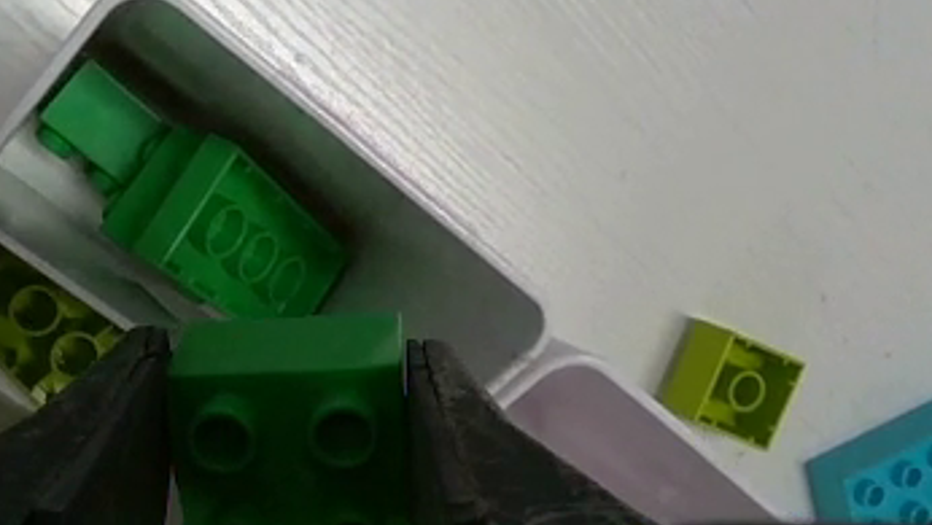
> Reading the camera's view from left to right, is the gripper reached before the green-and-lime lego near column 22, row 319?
no
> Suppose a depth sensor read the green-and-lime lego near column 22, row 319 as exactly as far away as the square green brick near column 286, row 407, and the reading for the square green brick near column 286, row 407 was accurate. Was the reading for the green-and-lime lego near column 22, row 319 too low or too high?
too low
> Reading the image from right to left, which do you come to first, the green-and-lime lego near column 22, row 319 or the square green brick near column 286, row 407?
the square green brick
